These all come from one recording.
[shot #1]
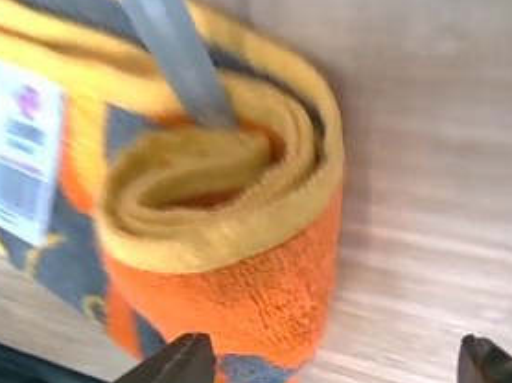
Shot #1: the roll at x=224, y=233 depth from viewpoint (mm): 159
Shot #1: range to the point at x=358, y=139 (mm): 181
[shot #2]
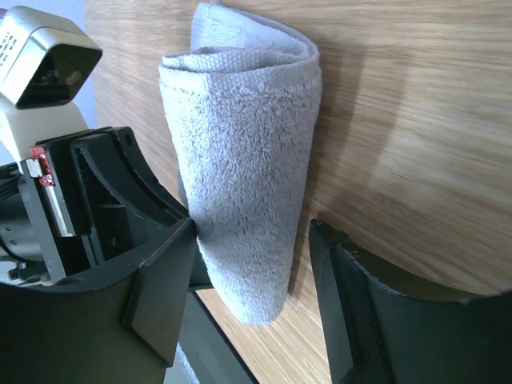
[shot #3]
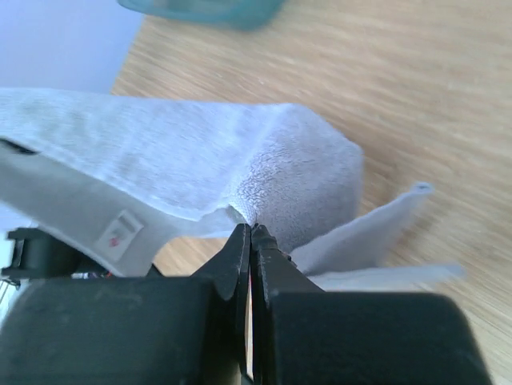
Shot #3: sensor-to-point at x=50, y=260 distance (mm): 416
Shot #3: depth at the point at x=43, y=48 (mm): 581
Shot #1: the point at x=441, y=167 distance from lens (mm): 172
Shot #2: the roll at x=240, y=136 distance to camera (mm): 110
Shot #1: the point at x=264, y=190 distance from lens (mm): 166
